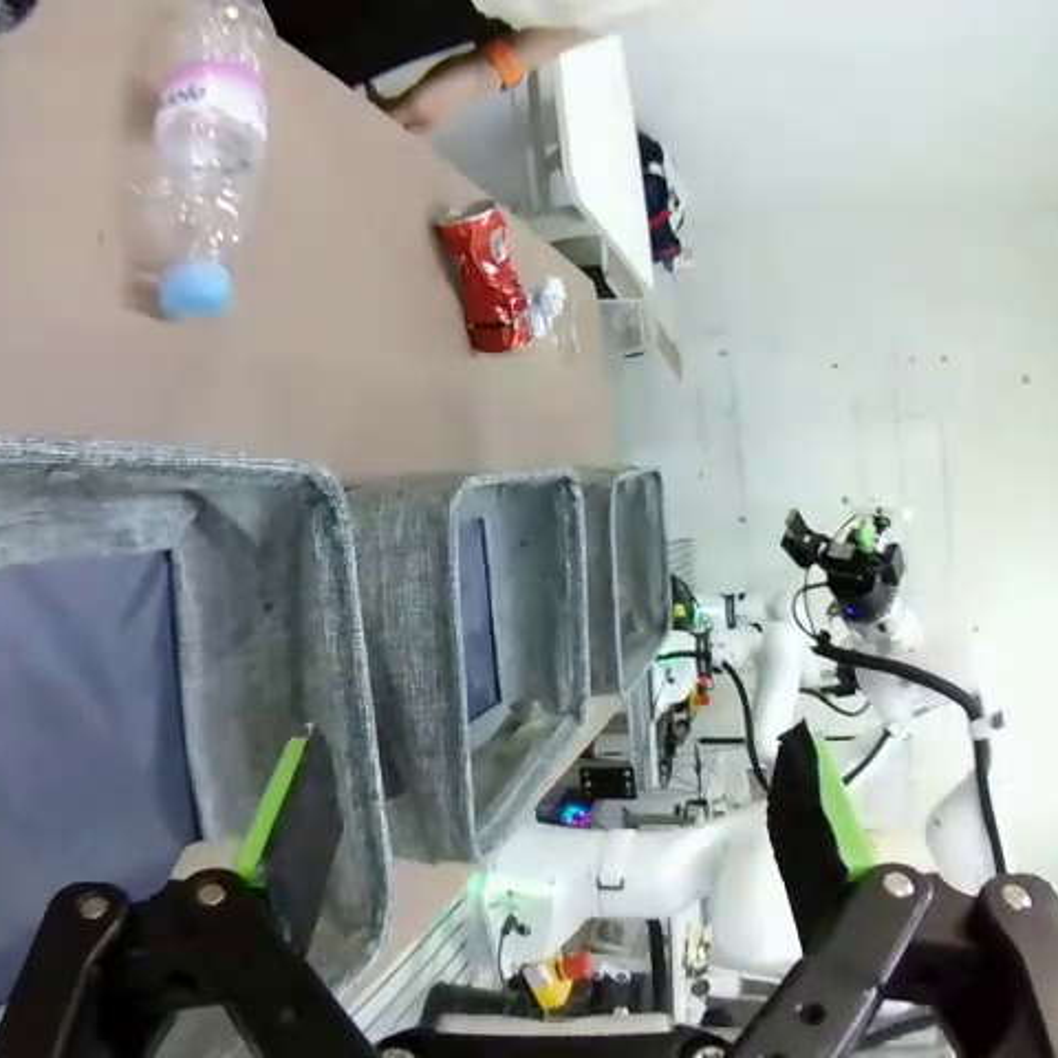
### What's the red can located at (474, 236)'s width?
1: 3.4 inches
2: 1.8 inches
3: 1.0 inches
2

### What distance is the bottle located at (210, 120) from the camera at?
1: 11.9 inches
2: 20.3 inches
1

### Give the depth of the red can located at (474, 236) relative to the camera.
1: 41.4 inches
2: 13.3 inches
3: 7.6 inches
4: 23.5 inches
4

